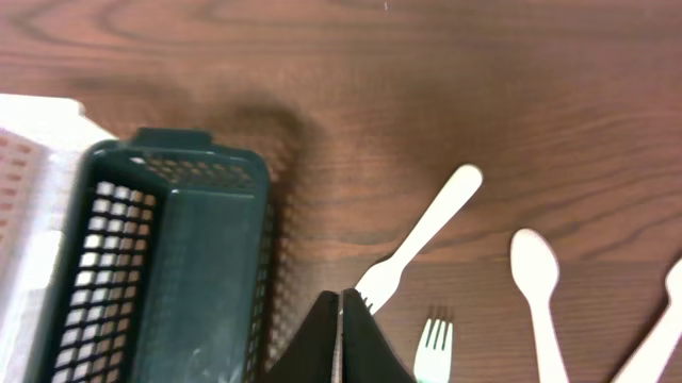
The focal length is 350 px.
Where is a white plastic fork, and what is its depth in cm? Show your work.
Location: (434, 350)
Edge pixels: (416, 350), (451, 353)
Size in the image = √((451 − 416)² + (353 − 350)²) = 35 px
True size ≈ 2.6 cm
Distance from the camera = focal length × true size ÷ size in the image = 350 × 2.6 ÷ 35 = 26.0 cm
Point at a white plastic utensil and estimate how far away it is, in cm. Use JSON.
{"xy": [377, 285], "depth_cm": 27.6}
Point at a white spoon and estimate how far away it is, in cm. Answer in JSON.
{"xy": [534, 260], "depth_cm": 26.8}
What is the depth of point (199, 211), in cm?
30.1
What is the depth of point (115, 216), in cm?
24.7
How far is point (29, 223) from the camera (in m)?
0.304
